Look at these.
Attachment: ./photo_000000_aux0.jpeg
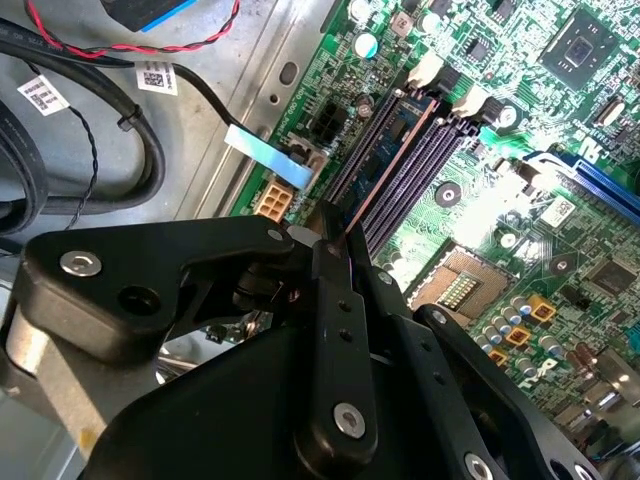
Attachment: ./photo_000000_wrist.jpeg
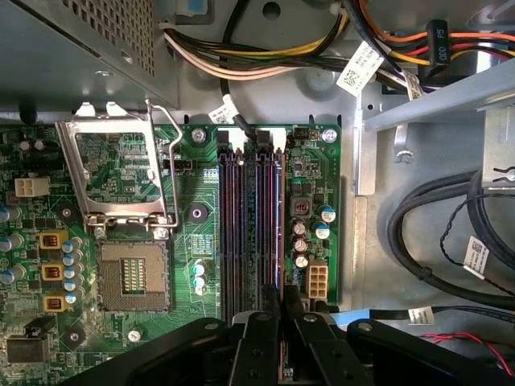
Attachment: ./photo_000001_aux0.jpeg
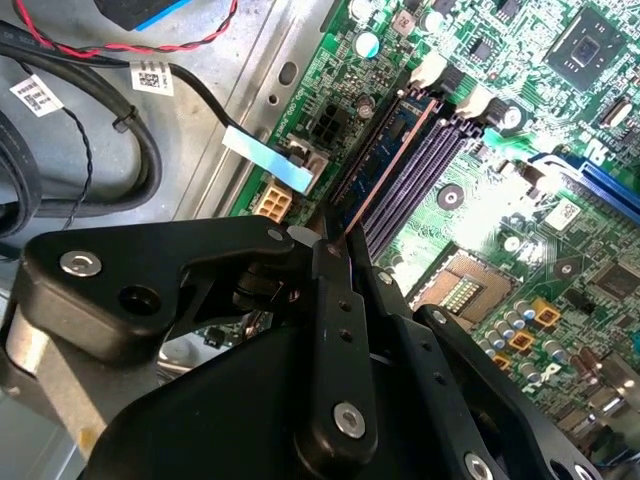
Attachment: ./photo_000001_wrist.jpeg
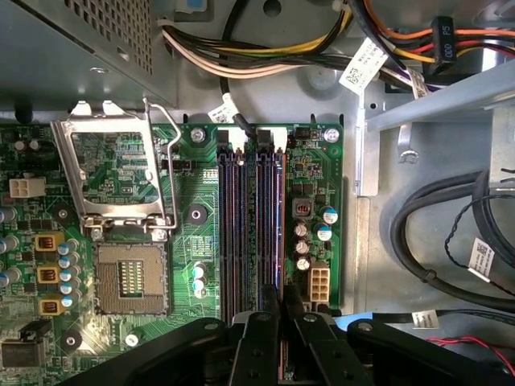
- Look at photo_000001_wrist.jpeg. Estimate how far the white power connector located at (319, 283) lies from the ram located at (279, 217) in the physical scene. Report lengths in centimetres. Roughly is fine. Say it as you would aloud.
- Four centimetres.
